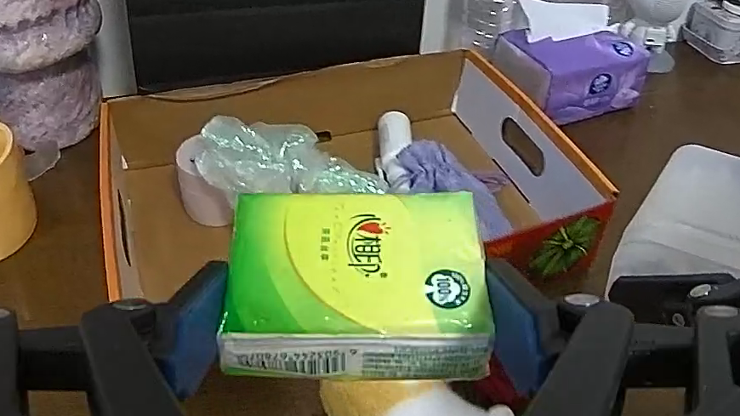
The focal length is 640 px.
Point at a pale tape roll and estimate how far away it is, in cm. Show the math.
Pixel: (195, 185)
Edges: (180, 145), (216, 226)
Apparent span = √((216 − 180)² + (226 − 145)²) = 89 px
True span ≈ 6.8 cm
Depth = focal length × true span ÷ apparent span = 640 × 6.8 ÷ 89 = 48.9 cm
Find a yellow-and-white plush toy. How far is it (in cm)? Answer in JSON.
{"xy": [416, 415], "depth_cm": 29.7}
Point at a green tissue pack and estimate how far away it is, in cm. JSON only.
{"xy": [356, 279], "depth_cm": 14.3}
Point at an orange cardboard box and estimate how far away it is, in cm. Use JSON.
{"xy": [569, 177], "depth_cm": 46.0}
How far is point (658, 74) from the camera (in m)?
0.717
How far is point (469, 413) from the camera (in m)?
0.298
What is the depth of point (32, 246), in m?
0.449
